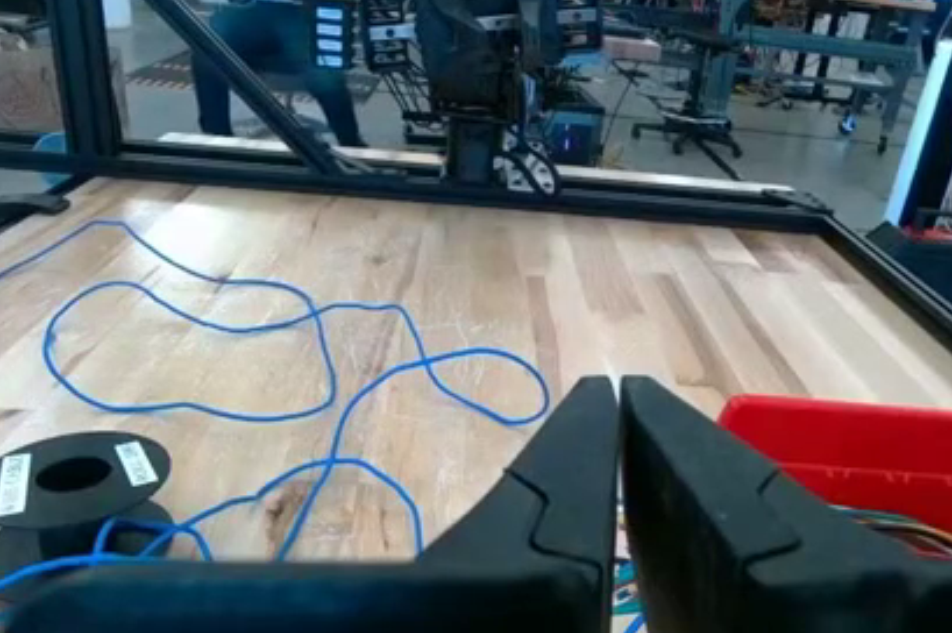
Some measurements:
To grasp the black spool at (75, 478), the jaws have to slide left.
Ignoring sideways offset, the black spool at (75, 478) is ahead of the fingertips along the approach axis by 16.4cm.
